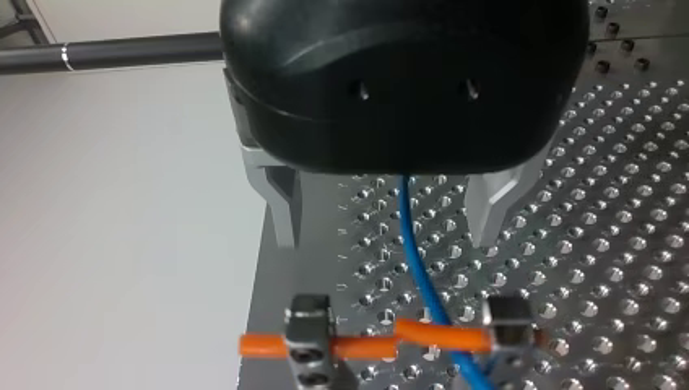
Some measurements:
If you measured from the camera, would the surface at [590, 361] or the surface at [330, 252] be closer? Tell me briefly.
The surface at [590, 361] is nearer the lens.

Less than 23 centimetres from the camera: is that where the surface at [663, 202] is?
No

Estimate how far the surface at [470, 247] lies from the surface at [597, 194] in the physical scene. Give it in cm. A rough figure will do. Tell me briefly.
Estimated: 9 centimetres.

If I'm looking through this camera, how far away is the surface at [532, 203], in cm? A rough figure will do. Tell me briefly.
The surface at [532, 203] sits about 30 centimetres away.

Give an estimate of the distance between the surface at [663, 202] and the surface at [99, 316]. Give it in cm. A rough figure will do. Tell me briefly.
Straight line: 33 centimetres.

